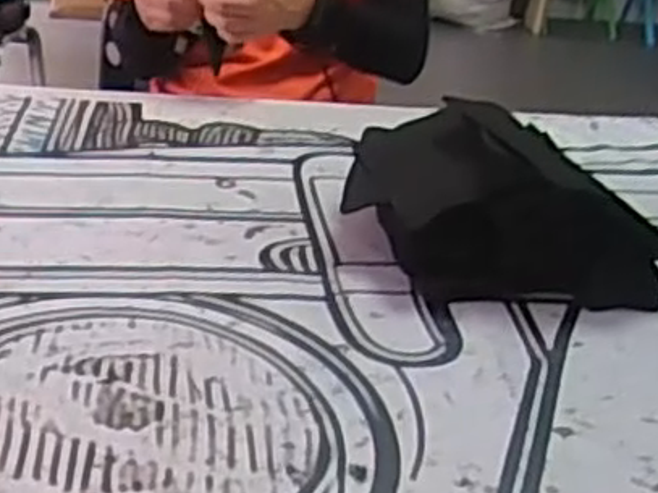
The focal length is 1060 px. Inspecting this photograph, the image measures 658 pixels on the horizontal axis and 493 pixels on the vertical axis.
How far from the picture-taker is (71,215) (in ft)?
3.387

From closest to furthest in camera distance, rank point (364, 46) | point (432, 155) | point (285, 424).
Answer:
point (285, 424), point (432, 155), point (364, 46)

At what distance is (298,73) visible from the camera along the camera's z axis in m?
1.654

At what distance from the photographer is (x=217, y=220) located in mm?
1041

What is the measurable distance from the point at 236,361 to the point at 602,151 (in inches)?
27.90

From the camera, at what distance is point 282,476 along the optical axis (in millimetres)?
697

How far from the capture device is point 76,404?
0.741 metres

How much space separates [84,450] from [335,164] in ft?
1.925

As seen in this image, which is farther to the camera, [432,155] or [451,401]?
[432,155]

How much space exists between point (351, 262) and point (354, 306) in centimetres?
8.8

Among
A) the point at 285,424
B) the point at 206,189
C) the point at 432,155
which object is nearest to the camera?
the point at 285,424

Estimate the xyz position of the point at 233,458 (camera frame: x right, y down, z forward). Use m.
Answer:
(-0.064, 0.141, 0.707)

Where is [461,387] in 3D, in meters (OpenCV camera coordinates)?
(0.102, 0.108, 0.819)

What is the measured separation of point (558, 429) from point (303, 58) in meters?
0.980

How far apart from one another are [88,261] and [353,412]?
1.011 ft

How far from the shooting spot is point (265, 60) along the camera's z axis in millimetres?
1625

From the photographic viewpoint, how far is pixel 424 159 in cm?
99.5

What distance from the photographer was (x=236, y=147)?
1.240 metres

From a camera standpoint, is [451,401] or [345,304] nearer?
[451,401]

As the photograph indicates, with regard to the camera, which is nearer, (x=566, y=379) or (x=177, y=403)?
(x=177, y=403)

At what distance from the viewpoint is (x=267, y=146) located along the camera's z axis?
1254 millimetres

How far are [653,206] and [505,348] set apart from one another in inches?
16.09

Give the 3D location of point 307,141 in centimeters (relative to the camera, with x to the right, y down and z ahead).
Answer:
(-2.5, -12.6, 127.3)
